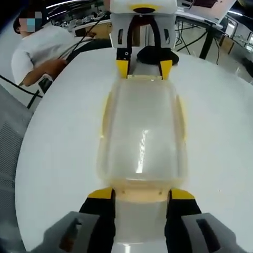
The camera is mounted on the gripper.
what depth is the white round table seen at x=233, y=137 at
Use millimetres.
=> 130 millimetres
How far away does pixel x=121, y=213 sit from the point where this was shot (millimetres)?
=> 105 millimetres
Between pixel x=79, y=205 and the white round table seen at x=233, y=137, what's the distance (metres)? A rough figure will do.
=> 0.27 metres
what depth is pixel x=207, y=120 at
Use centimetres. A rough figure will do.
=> 15 centimetres
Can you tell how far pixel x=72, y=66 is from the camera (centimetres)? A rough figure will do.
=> 28 centimetres
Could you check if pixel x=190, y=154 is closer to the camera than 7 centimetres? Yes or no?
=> no
